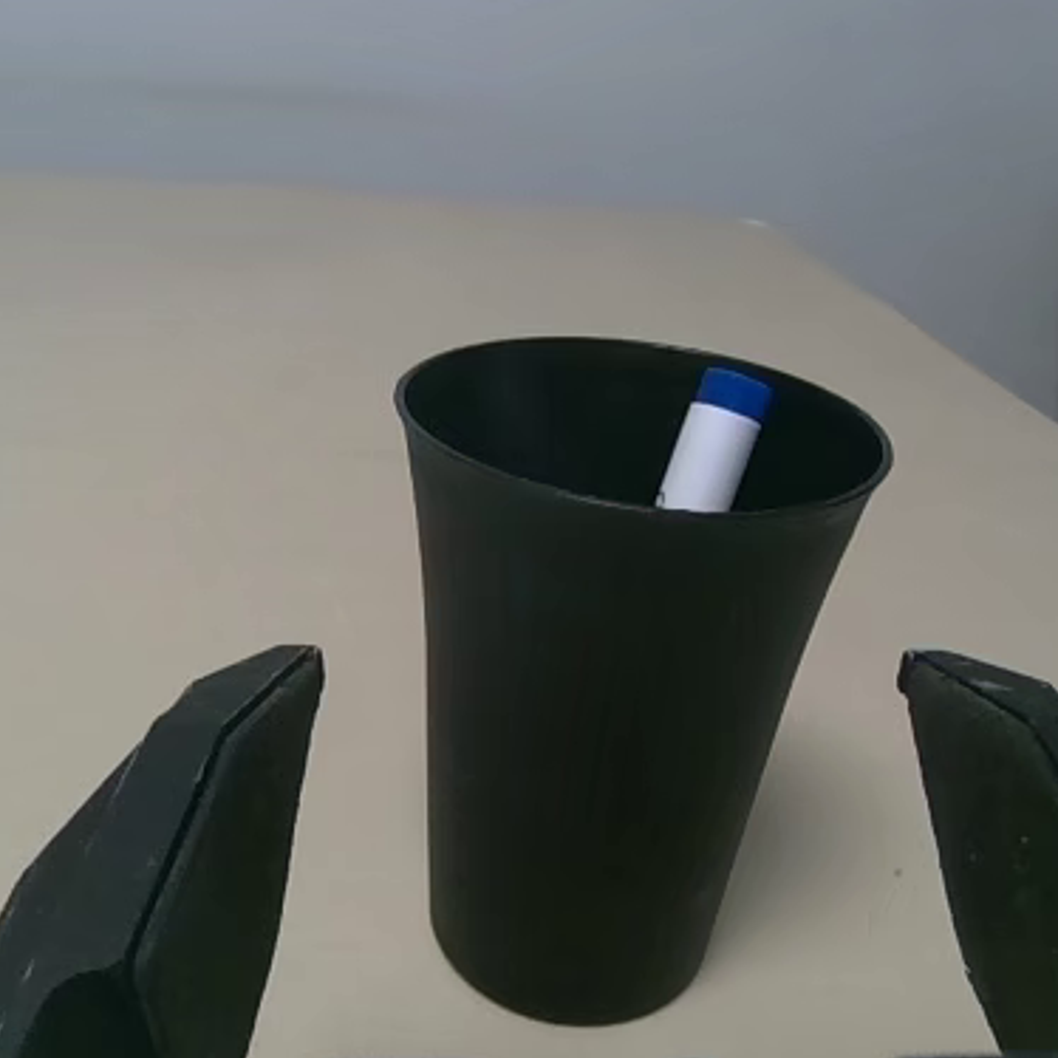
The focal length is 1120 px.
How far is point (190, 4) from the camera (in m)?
1.011
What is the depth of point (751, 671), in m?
0.179
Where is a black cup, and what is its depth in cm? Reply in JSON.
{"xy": [632, 669], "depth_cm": 16.9}
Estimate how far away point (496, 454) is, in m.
0.216
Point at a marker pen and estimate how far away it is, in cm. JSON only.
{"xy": [714, 437], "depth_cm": 21.0}
